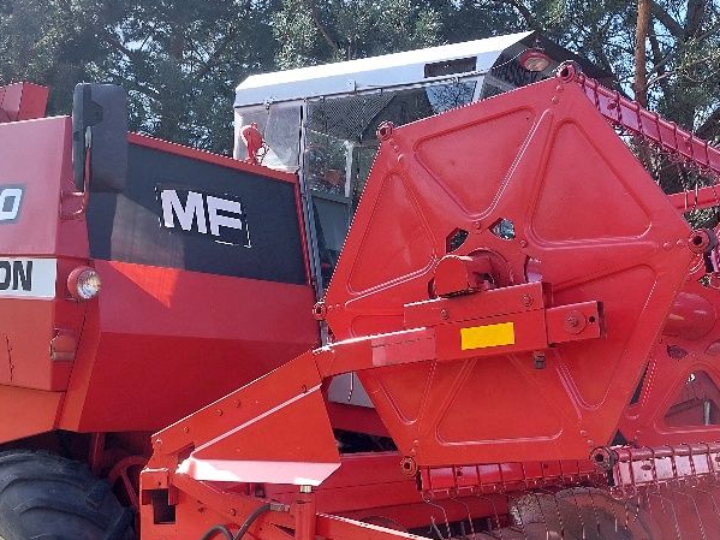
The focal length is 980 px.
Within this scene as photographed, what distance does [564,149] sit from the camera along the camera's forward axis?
8.74 feet

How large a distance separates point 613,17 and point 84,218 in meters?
5.65

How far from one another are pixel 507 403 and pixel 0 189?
2.33 metres

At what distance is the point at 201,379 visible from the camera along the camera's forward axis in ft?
13.0

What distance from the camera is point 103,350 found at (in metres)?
3.61

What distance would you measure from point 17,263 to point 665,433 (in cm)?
240

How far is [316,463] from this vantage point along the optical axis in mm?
2992

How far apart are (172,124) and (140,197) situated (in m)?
7.54

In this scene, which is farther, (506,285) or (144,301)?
(144,301)

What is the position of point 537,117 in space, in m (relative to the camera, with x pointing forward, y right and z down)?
(2.72, 0.47, -0.40)

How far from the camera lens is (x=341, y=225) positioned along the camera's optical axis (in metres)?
4.93

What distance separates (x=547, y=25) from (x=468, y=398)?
6002 mm

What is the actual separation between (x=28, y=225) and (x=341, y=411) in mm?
1428

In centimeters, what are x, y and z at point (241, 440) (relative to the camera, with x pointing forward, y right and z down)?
(311, -38, 55)

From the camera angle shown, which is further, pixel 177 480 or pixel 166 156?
pixel 166 156

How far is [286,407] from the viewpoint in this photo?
9.97 ft

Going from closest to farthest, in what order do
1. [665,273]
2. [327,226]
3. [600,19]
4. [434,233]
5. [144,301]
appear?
[665,273], [434,233], [144,301], [327,226], [600,19]

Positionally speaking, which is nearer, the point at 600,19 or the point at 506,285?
the point at 506,285

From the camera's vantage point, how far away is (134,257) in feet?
12.6

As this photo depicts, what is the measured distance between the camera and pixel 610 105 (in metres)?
2.87

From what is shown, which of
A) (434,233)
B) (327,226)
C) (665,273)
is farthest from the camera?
(327,226)

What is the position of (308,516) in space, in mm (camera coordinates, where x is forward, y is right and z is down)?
(2787, -149, 711)

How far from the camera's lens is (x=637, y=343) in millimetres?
2415
